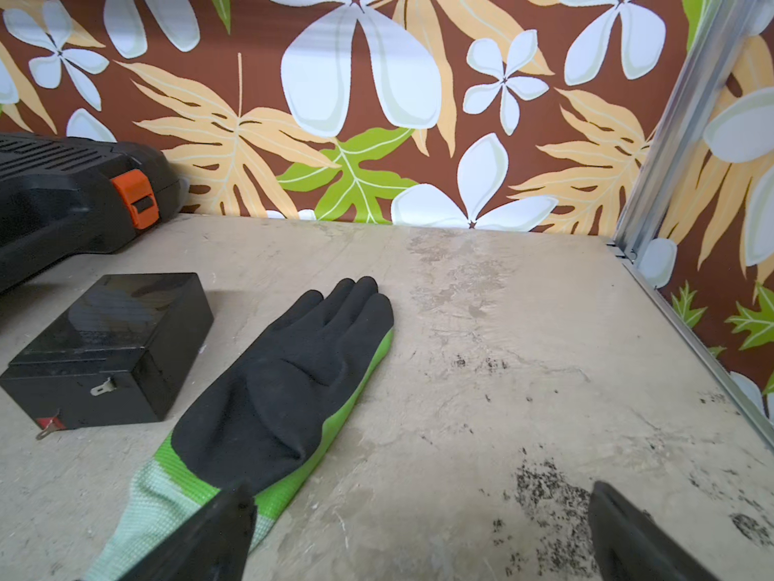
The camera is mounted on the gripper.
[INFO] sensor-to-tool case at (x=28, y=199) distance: 31.4 cm.
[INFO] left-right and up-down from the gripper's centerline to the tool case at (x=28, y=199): Left by 35.3 cm and up by 2.9 cm.
